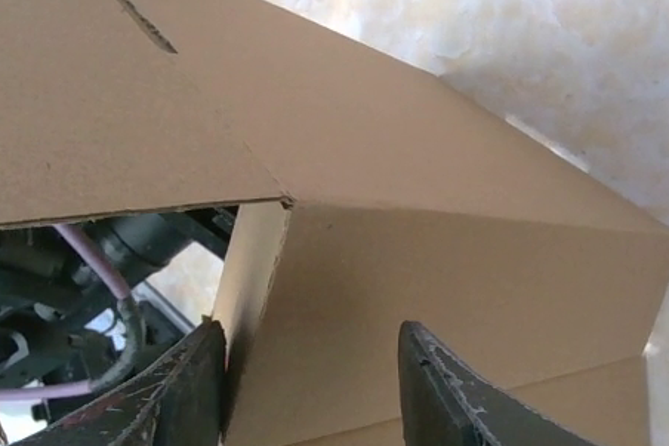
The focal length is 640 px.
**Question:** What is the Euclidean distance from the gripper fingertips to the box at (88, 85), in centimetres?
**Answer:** 7.4 centimetres.

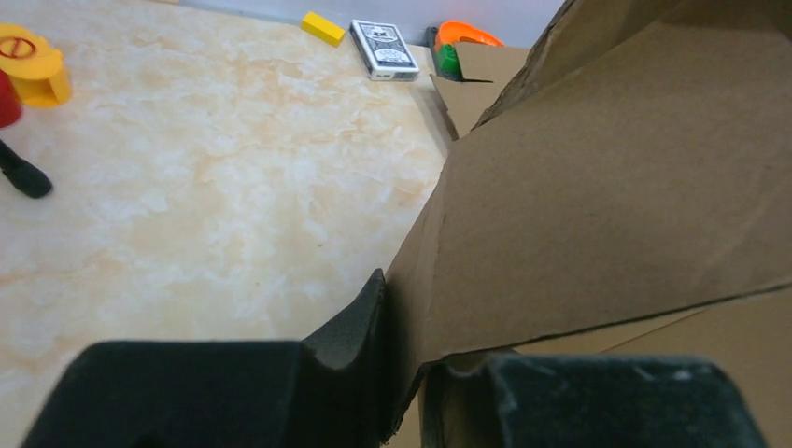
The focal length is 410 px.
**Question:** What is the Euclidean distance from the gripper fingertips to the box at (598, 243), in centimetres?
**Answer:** 8.4 centimetres.

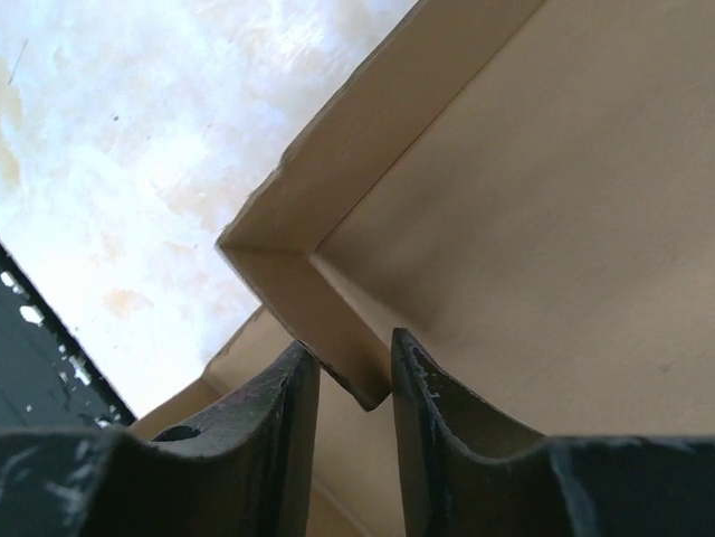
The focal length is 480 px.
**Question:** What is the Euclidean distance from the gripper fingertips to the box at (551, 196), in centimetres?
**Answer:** 8.2 centimetres.

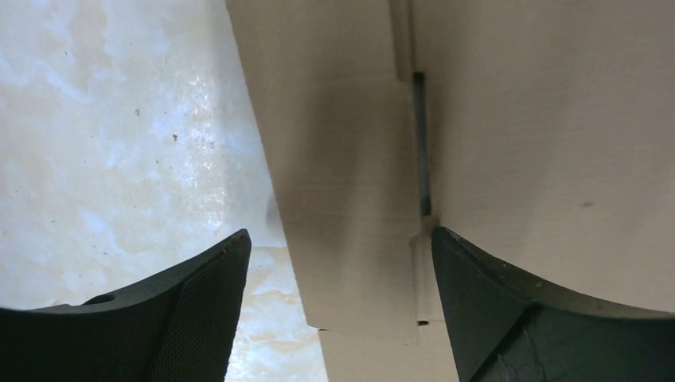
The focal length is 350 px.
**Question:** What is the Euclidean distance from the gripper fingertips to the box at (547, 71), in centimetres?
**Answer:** 10.2 centimetres.

